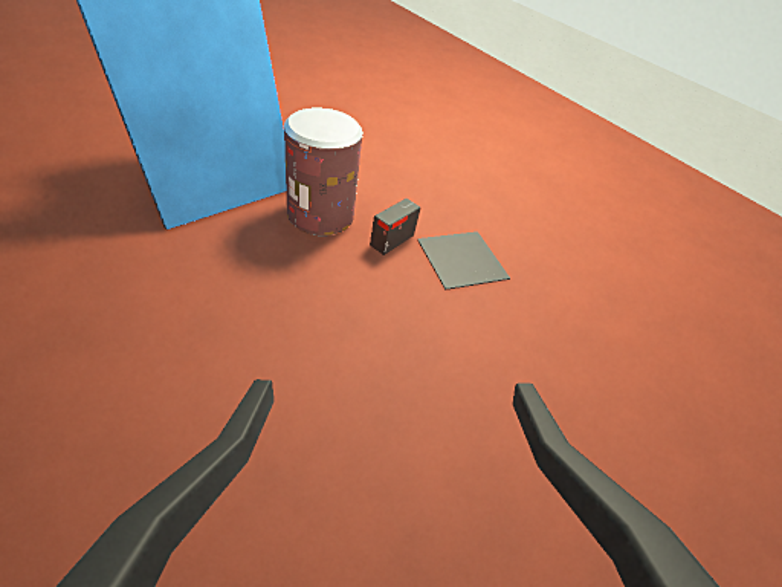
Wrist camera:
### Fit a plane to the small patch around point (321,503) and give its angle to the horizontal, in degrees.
around 0°

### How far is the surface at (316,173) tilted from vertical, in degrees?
around 0°

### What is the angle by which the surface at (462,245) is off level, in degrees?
around 0°

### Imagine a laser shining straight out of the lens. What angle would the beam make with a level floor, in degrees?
around 47°

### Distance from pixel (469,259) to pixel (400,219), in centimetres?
around 9 centimeters

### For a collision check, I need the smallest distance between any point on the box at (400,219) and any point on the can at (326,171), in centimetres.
around 3 centimeters

